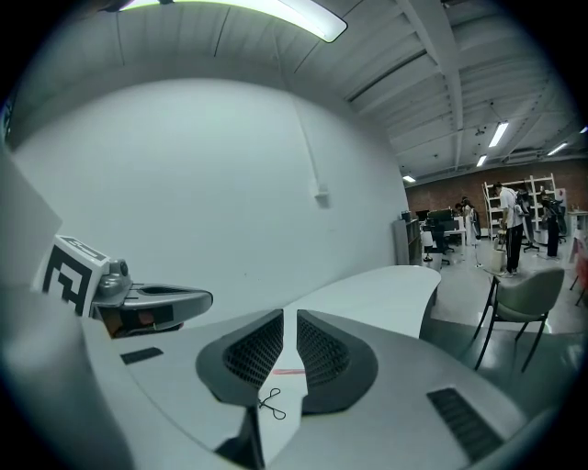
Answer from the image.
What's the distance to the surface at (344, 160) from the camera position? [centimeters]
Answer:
That's 98.3cm.
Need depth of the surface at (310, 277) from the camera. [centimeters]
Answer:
It's 76.6cm away.
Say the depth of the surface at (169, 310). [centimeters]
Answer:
Approximately 10.8cm.
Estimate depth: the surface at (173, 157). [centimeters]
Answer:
It's 43.6cm away.
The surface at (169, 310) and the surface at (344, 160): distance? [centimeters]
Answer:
Looks like 126.8cm.
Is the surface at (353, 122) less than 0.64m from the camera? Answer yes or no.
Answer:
No
